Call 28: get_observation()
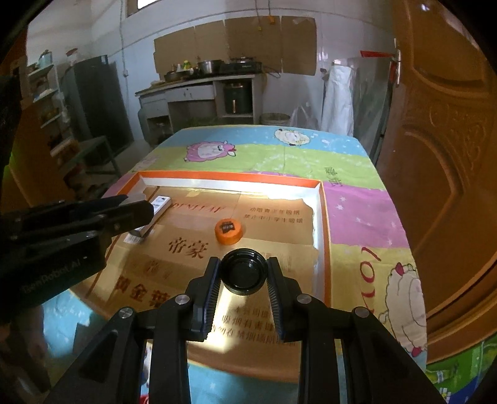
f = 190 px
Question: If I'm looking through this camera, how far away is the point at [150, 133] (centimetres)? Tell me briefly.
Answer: Looks like 181.2 cm.

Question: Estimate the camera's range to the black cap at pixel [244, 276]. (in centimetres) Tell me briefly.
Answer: About 11.1 cm.

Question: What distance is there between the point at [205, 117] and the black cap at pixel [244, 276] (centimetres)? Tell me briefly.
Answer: About 197.7 cm apart.

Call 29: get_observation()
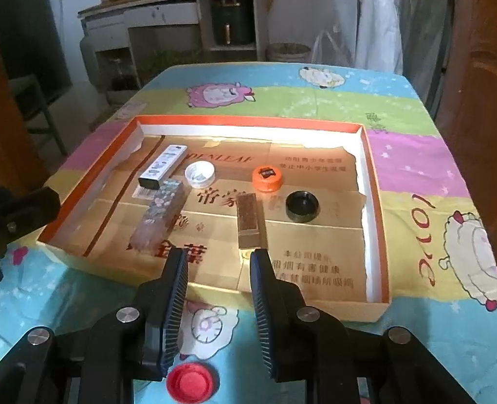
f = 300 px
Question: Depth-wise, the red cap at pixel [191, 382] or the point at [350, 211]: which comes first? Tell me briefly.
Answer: The red cap at pixel [191, 382], it seems.

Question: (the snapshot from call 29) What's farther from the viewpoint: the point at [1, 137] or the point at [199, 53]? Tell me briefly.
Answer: The point at [199, 53] is more distant.

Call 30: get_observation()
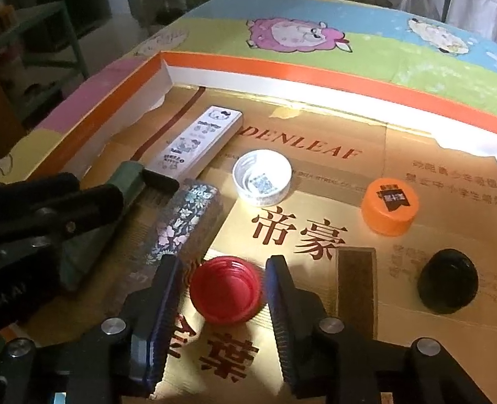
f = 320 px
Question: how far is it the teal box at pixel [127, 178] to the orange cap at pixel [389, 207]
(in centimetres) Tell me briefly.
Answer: Close to 13.9 cm.

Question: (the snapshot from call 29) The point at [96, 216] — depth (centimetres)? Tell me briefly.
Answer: The depth is 28.7 cm.

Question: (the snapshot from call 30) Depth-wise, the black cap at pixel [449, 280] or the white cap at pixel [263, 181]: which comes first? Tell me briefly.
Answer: The black cap is closer to the camera.

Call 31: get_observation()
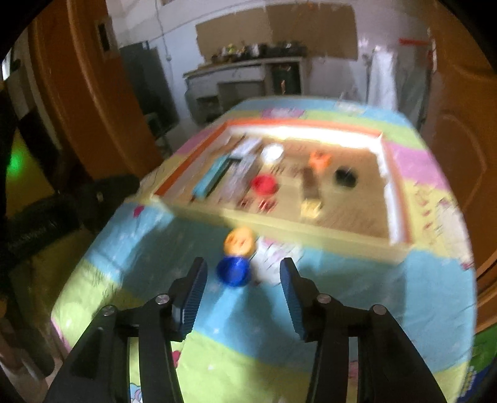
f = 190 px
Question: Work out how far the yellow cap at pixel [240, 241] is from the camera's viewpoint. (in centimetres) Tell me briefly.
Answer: The depth is 18.2 cm.

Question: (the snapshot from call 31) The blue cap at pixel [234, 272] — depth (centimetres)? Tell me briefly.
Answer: It's 16.7 cm away.

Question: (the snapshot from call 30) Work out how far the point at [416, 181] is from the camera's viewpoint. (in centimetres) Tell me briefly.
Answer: I'd estimate 17.7 cm.

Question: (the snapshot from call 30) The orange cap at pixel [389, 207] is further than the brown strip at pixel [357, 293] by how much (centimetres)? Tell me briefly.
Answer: Around 2.8 cm deeper.

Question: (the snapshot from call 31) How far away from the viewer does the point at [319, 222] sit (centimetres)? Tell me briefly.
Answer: Maybe 19.2 cm.

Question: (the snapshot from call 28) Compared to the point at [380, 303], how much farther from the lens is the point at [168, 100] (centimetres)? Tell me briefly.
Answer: I'd say 129.6 cm.

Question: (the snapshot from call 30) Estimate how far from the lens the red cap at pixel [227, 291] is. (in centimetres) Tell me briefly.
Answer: That's 13.7 cm.

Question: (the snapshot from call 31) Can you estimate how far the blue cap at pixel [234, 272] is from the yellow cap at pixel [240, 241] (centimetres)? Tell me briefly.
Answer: Somewhere around 3.1 cm.

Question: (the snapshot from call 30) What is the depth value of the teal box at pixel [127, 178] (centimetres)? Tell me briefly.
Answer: That's 17.1 cm.

